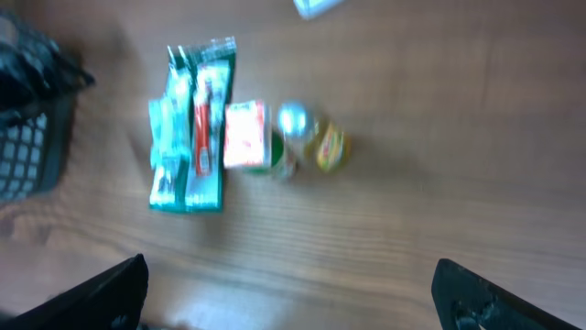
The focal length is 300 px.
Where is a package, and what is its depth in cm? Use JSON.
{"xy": [247, 145], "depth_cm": 34.4}
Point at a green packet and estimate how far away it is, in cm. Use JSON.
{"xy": [186, 192], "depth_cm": 48.3}
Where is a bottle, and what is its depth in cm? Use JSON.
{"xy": [320, 141], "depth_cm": 31.6}
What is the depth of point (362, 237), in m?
0.39
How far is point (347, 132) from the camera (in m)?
0.42
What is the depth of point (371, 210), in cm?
39.0
